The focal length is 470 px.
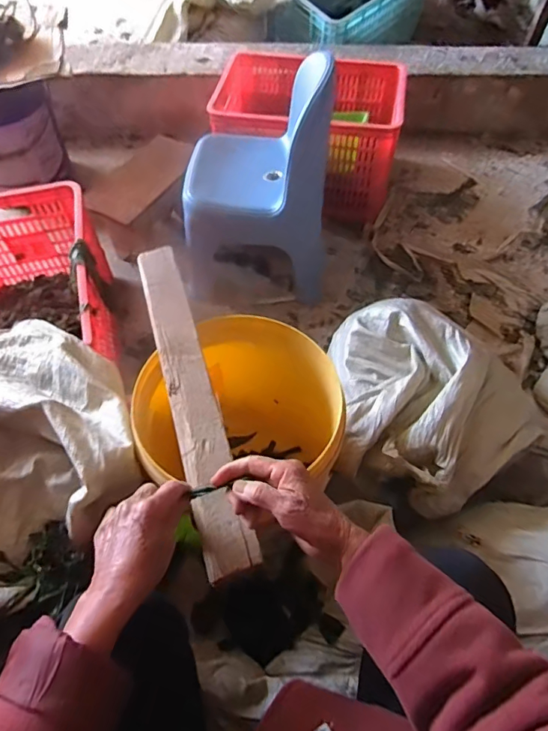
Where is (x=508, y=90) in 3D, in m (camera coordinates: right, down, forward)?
(0.834, -0.978, 1.681)

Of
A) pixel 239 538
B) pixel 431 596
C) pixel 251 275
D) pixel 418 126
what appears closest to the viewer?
pixel 431 596

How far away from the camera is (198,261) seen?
1.308 m

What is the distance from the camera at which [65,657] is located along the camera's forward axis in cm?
36.3

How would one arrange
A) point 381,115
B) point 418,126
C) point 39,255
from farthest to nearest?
point 418,126 > point 381,115 > point 39,255

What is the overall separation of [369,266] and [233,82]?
0.803 meters

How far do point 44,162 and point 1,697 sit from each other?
149.6cm

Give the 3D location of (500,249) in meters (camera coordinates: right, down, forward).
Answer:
(0.697, -0.358, 1.456)

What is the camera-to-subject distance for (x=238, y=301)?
1.330m

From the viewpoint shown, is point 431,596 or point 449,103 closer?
point 431,596

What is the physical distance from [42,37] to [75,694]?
1.596 meters

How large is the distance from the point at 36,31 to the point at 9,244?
0.687 metres

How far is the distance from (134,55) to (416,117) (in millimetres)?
1046

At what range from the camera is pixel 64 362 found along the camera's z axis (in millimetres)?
763

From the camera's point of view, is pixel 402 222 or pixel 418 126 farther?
pixel 418 126

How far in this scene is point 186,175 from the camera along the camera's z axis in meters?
1.174

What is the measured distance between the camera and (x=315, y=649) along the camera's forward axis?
2.259ft

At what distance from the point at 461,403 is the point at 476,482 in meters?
0.150

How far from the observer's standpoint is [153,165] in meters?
1.275

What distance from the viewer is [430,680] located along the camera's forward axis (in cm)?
38.1

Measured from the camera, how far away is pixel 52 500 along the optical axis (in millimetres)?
738

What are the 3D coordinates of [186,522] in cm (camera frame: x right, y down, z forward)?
(-11.0, 19.6, 59.1)

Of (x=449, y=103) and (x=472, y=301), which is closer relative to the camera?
(x=472, y=301)
